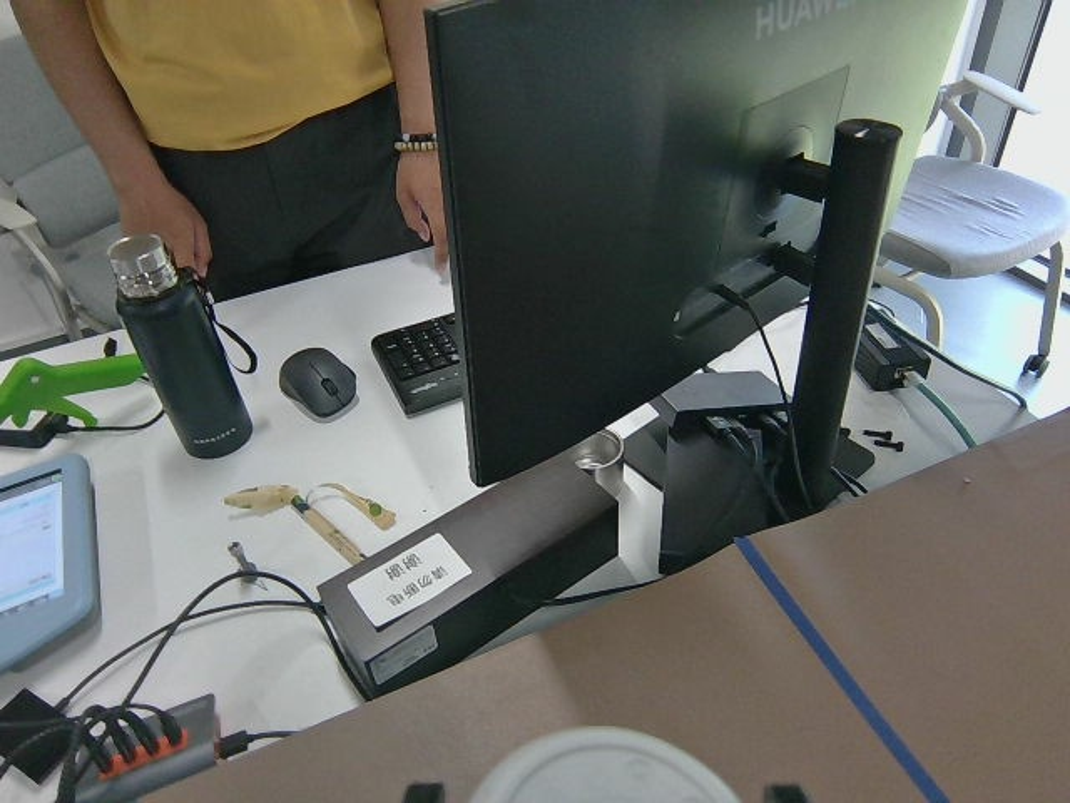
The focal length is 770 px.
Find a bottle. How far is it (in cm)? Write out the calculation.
Position in the image: (161, 305)
Endpoints: (129, 238), (230, 452)
Apparent size = sqrt((230 - 129)^2 + (452 - 238)^2) = 237 px
Physical size: about 22.8 cm
Depth = focal length * physical size / apparent size = 770 * 22.8 / 237 = 74.1 cm
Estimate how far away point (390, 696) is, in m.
0.463
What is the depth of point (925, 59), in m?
0.622
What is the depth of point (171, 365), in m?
0.710
